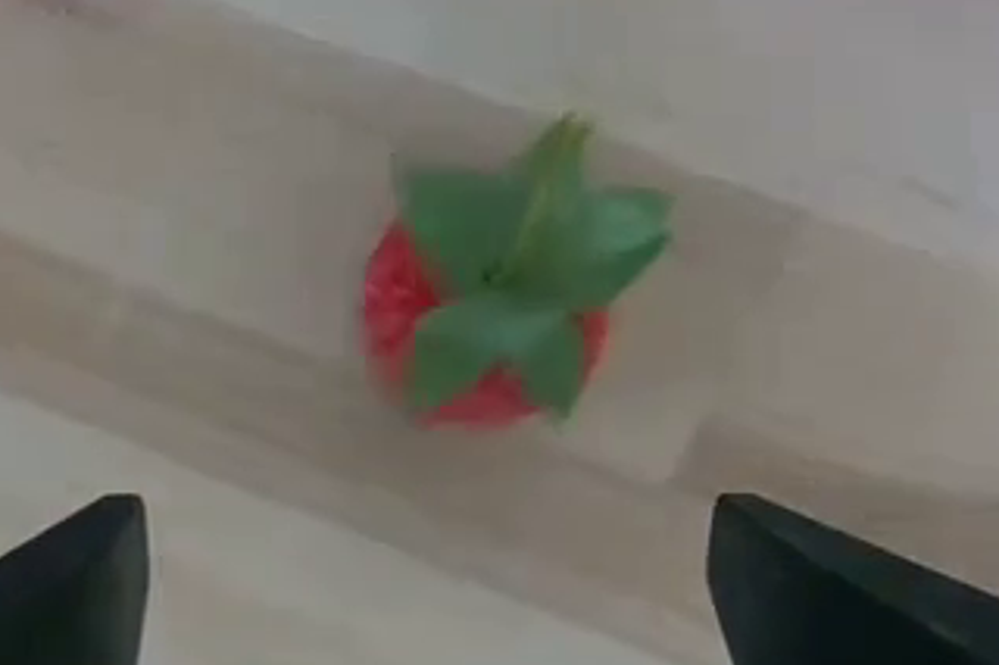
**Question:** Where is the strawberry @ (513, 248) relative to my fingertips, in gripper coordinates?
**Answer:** 0.3 inches right, then 1.1 inches up, then 0.7 inches forward

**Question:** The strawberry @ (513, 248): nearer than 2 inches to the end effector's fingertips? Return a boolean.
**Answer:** true

